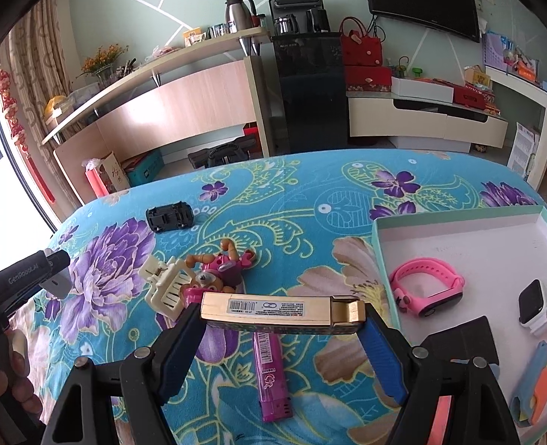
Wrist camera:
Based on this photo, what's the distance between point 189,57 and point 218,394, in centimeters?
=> Estimated: 134.4 cm.
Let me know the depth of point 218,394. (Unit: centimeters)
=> I'd estimate 12.8 cm.
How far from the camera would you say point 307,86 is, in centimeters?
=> Roughly 98.3 cm from the viewpoint.
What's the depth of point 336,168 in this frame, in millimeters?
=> That's 305 mm.
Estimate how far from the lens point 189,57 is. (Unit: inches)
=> That's 36.5 in.
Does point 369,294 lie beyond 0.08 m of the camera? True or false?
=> true
